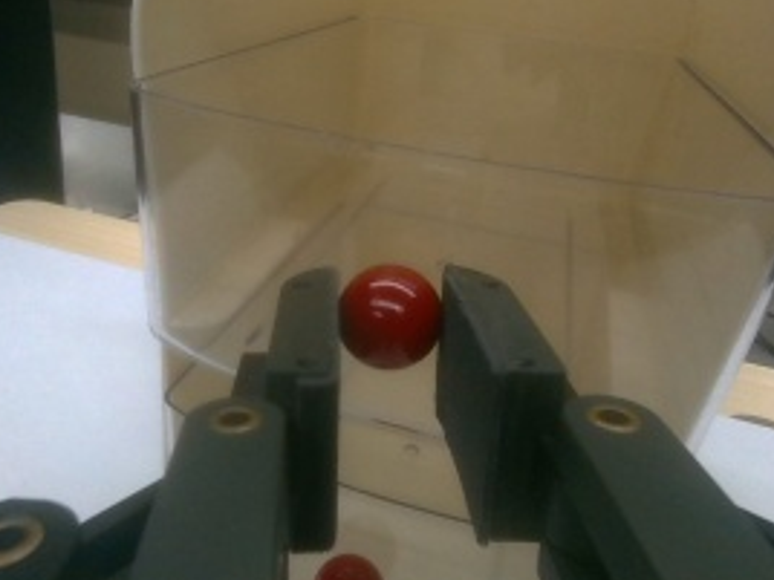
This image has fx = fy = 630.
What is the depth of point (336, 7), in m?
0.218
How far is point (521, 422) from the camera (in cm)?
7.5
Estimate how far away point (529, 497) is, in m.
0.077
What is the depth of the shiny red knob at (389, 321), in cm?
11.0
